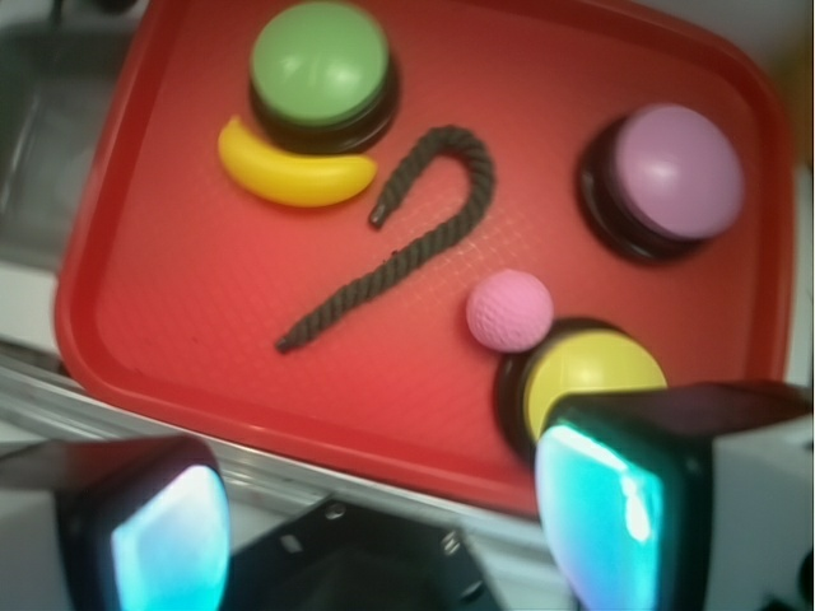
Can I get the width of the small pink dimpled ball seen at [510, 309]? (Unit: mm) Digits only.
42

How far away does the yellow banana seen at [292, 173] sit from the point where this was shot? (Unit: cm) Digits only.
21.3

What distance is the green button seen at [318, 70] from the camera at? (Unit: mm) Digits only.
204

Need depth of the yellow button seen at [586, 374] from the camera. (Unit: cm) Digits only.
19.5

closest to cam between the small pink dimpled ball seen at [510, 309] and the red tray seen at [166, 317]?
small pink dimpled ball

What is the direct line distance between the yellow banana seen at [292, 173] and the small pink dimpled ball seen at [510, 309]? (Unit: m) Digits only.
0.128

